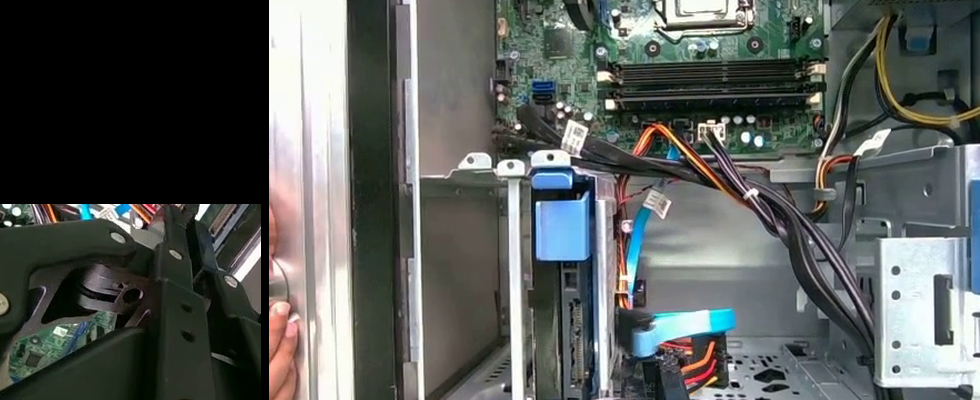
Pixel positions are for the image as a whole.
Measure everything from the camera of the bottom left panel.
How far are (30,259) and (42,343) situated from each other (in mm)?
358

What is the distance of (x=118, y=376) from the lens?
0.08 meters

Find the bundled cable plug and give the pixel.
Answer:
(152, 205)

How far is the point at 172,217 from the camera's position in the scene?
147 millimetres

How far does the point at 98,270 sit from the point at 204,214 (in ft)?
0.36

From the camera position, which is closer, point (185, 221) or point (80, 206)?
point (185, 221)

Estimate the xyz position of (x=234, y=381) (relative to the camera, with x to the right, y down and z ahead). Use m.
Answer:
(0.024, 0.018, 0.090)

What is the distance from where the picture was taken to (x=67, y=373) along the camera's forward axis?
73mm

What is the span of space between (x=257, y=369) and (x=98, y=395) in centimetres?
3.8

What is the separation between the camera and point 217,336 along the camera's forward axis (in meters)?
0.11

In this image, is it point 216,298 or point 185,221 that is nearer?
point 216,298

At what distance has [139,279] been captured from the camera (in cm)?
11.3

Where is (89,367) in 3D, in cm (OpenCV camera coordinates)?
(-0.8, 1.3, 7.6)

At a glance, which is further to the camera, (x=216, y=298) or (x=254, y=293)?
(x=254, y=293)

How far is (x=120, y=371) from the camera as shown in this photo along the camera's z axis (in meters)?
0.08

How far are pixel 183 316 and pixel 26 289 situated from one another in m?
0.04

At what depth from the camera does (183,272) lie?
0.375 ft

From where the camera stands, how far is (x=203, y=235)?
15.3cm
